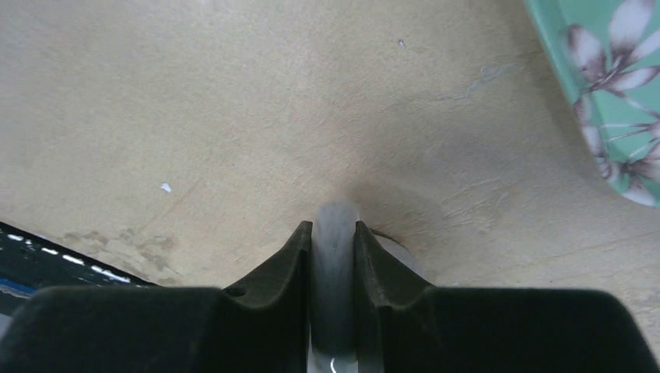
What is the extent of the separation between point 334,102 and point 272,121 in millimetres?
29

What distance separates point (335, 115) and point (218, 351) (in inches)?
4.85

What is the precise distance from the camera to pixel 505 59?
125 millimetres

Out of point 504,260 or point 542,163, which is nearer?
point 542,163

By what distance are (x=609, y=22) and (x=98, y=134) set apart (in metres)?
0.22

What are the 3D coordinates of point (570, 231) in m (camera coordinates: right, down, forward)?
(0.122, 0.020, 0.174)

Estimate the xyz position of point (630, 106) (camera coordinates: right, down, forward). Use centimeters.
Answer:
(11.2, -3.3, 12.8)

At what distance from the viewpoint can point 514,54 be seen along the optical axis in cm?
12.4

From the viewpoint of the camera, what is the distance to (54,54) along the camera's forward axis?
0.14 metres

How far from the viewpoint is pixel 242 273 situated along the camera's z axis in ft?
0.73

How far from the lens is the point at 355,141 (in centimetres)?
15.3

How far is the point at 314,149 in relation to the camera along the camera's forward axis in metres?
0.16

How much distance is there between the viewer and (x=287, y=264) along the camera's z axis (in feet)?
0.31

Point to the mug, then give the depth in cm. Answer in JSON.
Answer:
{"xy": [335, 233], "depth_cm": 12.3}

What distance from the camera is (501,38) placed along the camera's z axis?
121 millimetres

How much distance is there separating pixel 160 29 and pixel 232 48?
0.03 m

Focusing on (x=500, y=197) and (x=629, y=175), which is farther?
(x=500, y=197)

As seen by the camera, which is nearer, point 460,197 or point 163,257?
point 460,197
